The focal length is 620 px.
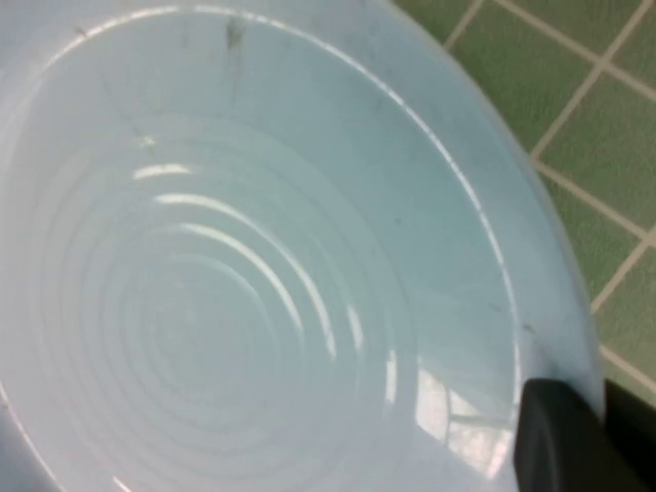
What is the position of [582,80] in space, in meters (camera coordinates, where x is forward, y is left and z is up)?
(0.235, -0.099, 0.066)

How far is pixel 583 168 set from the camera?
0.236 meters

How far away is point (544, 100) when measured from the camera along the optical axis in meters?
0.238

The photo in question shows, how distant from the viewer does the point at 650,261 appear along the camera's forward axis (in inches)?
9.12

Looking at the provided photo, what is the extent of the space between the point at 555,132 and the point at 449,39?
0.055 metres

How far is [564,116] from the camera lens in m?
0.237

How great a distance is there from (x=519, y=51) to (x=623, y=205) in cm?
7.0

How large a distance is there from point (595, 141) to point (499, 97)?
39mm

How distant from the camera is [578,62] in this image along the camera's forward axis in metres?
0.235

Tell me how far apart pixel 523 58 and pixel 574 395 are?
6.73 inches

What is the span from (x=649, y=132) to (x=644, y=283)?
0.056 m

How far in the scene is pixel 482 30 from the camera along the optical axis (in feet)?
0.795

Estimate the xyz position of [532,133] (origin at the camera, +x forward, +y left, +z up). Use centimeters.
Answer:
(24.0, -8.2, 4.7)

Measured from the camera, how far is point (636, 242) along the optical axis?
233 millimetres

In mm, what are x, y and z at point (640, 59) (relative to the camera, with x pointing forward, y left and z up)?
(230, -118, 72)

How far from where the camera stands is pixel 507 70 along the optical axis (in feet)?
0.790

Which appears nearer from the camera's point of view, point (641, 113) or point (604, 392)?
point (604, 392)

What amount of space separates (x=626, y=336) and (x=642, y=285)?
2.0 centimetres

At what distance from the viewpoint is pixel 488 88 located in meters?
0.242
